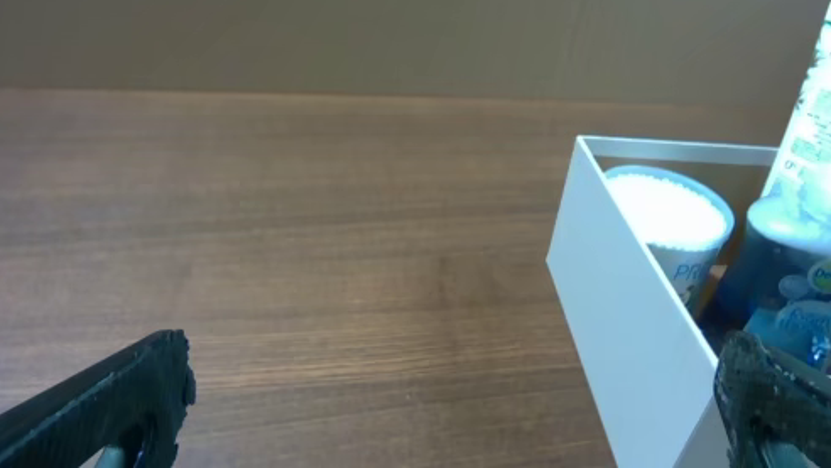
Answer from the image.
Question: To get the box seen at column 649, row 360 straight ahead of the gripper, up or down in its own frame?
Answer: down

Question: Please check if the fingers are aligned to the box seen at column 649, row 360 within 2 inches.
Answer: no

